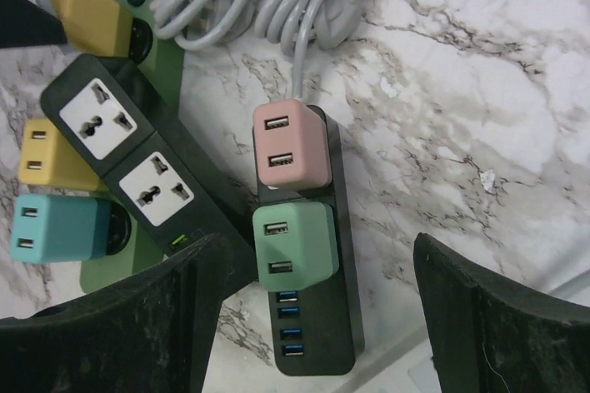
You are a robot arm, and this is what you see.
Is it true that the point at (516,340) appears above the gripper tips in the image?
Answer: no
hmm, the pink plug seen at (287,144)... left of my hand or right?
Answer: left
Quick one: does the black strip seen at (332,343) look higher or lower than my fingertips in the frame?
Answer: lower
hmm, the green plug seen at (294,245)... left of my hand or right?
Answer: left
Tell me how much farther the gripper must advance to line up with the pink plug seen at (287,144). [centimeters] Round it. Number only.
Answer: 5
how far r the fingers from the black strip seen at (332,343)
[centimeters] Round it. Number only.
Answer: 9
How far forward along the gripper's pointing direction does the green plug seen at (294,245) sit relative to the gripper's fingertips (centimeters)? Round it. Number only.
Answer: 1
